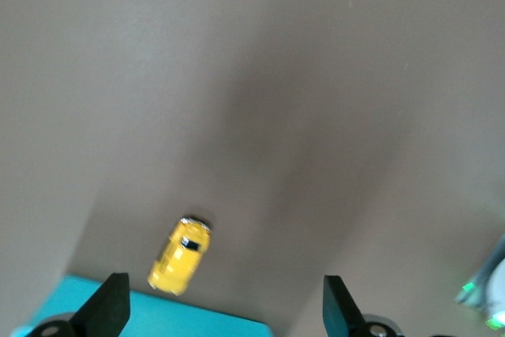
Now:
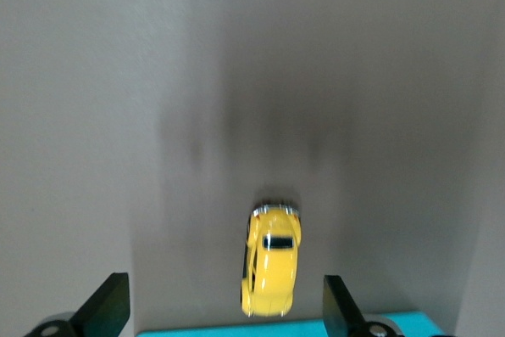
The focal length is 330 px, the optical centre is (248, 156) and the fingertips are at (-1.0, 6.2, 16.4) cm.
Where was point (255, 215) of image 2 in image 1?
[182, 222]
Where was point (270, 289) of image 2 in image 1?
[175, 273]
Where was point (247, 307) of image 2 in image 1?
[154, 282]
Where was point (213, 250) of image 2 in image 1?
[144, 234]
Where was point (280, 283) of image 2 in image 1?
[183, 272]
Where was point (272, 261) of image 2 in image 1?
[183, 256]
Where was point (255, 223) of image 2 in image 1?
[180, 227]
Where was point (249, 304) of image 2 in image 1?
[157, 280]
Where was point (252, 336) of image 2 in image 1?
[149, 304]
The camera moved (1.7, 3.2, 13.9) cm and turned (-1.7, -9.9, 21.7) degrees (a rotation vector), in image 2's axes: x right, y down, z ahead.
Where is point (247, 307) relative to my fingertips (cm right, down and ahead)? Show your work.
Match in image 1: (154, 282)
Lens distortion: small
Without the rotation = (154, 282) rotated by (1.7, 9.9, -21.7) degrees = (262, 283)
Parallax in y = 283 - 307 = -24 px
Pixels from centre = 283 - 156 = 127 px
Depth = (focal length × move down - pixels from centre × move ahead) / parallax = (330 × 3.2 - 127 × 13.9) / (-24) = (1056 - 1765.3) / (-24) = -709.3 / (-24) = 29.6 cm
Right of the camera ≈ 0.0 cm
Down from the camera ≈ 13.7 cm
From the fingertips = (right, down, depth) - fingertips = (0.0, 13.7, 29.6) - (-1.0, 6.2, 16.4) = (1.0, 7.5, 13.2) cm
Between the fingers? no
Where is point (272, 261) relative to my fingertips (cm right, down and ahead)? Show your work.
Match in image 1: (183, 256)
Lens distortion: small, but the parallax is too slight for a reliable depth
Depth ≈ 26.7 cm
Right of the camera = (x - centre x) × depth / focal length = (272 - 248) × 26.7 / 330 = 1.9 cm
Down from the camera = (y - centre y) × depth / focal length = (261 - 156) × 26.7 / 330 = 8.5 cm
From the fingertips = (right, down, depth) - fingertips = (1.9, 8.5, 26.7) - (-1.0, 6.2, 16.4) = (2.9, 2.3, 10.3) cm
Between the fingers? no
